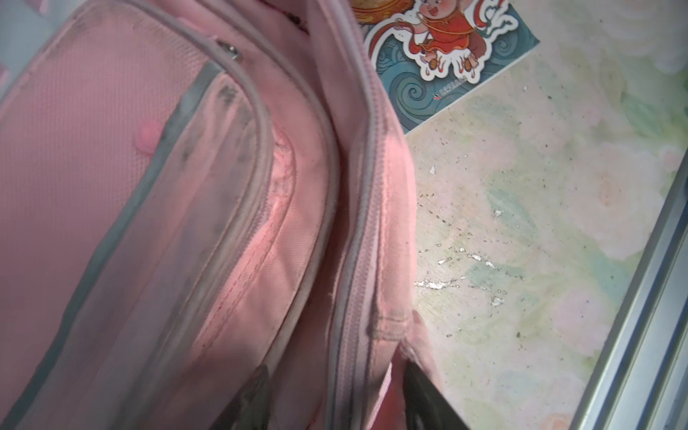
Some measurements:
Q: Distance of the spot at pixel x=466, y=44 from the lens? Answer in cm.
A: 21.4 centimetres
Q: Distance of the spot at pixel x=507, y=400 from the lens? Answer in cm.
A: 18.2 centimetres
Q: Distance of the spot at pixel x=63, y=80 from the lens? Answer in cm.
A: 12.1 centimetres
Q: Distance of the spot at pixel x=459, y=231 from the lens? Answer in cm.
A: 19.5 centimetres
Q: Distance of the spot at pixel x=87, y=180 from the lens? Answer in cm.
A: 11.8 centimetres
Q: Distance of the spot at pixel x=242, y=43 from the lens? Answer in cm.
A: 12.0 centimetres
